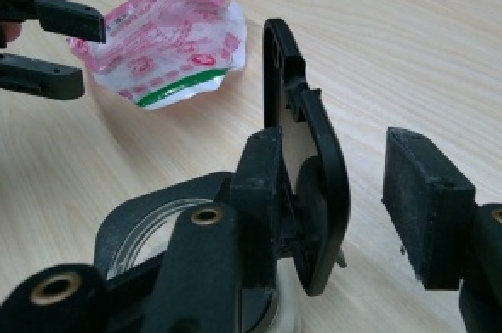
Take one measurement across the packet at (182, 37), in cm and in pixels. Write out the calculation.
Actual size ≈ 14.5 cm
Edges: (107, 87), (235, 3)
Size in pixels = √((235 − 107)² + (87 − 3)²) = 153 px
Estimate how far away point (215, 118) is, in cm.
30.8
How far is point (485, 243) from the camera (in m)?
0.065
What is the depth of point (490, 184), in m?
0.236
